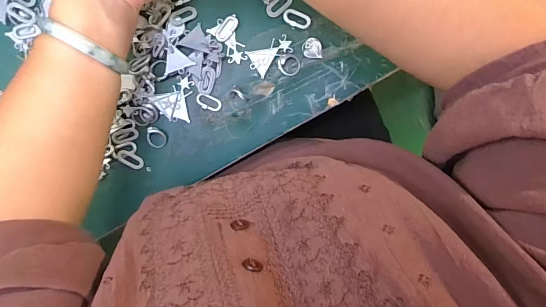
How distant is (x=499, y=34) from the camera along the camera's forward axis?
219 mm

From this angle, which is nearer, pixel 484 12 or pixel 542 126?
pixel 542 126

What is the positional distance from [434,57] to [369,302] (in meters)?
0.17

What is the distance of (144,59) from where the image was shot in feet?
1.12

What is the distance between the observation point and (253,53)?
0.35 m

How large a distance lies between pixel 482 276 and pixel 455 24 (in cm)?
14.9

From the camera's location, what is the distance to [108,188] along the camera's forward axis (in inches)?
14.38

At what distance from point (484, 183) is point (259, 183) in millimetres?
148

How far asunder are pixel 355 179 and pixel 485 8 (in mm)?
129

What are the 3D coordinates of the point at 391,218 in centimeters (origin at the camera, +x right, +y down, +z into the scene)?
(7.0, 3.9, 21.3)

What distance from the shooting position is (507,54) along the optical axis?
222mm

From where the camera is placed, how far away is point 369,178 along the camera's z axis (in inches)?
9.42

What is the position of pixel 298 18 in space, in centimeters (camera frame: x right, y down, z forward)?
(2.4, -12.9, 34.3)

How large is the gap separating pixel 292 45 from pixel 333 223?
0.19 m

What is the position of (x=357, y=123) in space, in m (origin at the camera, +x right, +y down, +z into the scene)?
(0.133, -0.046, 0.560)

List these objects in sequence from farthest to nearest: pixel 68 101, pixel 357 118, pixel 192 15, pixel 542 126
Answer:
1. pixel 357 118
2. pixel 192 15
3. pixel 68 101
4. pixel 542 126

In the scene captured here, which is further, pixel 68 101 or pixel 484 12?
pixel 68 101

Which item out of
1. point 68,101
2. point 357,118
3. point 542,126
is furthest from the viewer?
point 357,118

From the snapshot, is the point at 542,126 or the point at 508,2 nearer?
the point at 542,126

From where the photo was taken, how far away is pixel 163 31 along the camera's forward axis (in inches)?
13.35

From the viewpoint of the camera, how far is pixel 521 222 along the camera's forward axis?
188 mm

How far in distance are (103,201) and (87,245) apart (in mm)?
133

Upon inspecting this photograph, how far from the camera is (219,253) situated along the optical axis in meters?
0.23
